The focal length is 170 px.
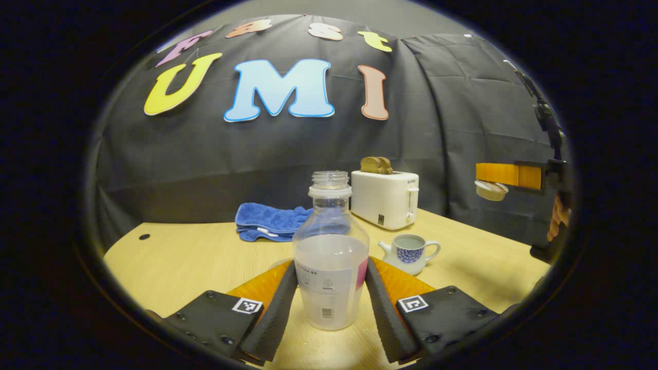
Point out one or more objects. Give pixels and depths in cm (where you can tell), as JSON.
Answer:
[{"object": "toaster", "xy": [384, 198], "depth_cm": 43.2}, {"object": "table", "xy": [185, 252]}]

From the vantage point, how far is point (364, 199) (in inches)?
20.21

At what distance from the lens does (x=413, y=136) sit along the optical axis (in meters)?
0.646

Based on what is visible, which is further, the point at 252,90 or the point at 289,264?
the point at 252,90

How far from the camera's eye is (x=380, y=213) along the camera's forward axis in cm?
45.5

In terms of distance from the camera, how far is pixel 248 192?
50.2 centimetres

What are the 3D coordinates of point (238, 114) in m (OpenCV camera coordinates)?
(-0.305, -0.288, 0.438)

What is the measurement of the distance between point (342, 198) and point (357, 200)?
445mm

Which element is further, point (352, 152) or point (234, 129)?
point (352, 152)

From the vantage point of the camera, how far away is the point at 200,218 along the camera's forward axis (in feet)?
1.561

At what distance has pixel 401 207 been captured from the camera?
42.2 cm

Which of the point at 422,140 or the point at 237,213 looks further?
the point at 422,140

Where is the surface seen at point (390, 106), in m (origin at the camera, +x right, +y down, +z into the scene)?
(0.272, -0.416, 0.601)

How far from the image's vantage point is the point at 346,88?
52.6 centimetres

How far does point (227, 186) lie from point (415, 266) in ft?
1.904

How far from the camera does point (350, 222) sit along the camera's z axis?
0.390 feet

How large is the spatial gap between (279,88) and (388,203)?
1.820 ft

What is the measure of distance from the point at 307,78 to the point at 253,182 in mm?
467
